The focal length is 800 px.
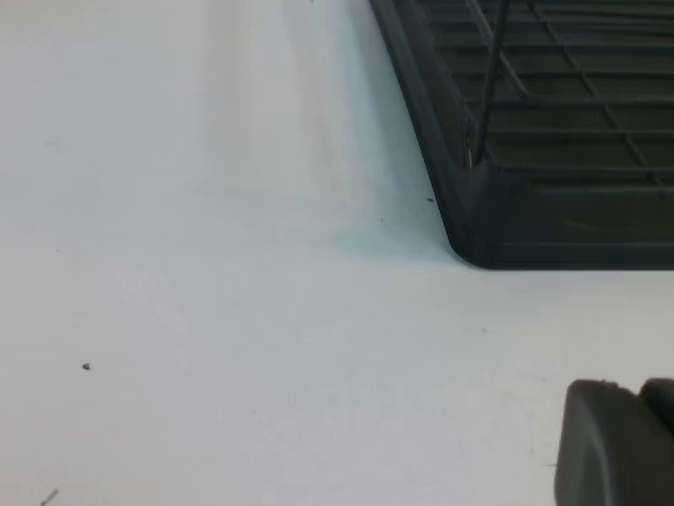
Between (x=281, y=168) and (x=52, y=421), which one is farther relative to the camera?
(x=281, y=168)

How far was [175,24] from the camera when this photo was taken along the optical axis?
526mm

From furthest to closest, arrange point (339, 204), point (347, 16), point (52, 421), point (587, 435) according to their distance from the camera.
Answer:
point (347, 16)
point (339, 204)
point (52, 421)
point (587, 435)

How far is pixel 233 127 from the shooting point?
1.418 ft

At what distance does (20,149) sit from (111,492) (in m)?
0.215

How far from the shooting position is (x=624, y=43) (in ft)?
1.615

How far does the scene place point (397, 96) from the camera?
1.538ft

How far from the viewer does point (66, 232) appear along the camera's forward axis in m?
0.356

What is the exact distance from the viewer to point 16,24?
51.2 cm

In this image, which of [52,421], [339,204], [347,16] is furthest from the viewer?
[347,16]

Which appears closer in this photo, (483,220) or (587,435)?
(587,435)

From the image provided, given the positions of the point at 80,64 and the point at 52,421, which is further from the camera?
the point at 80,64

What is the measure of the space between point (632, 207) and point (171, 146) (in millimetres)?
224

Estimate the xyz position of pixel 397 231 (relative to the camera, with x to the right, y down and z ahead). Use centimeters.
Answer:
(2.8, -1.0, 37.0)

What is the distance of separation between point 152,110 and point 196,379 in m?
0.199

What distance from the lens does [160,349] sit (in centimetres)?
30.5

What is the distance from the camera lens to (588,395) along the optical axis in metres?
0.109

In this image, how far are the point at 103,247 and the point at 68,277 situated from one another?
0.023 metres

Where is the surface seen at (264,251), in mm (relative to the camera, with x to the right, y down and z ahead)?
(-32, -1, 354)

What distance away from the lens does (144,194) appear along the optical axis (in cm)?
38.1

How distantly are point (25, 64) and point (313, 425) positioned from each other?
309 millimetres

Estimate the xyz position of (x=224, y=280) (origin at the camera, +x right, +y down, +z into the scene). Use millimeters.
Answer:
(-48, 11, 337)

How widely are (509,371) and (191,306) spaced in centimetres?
12.8
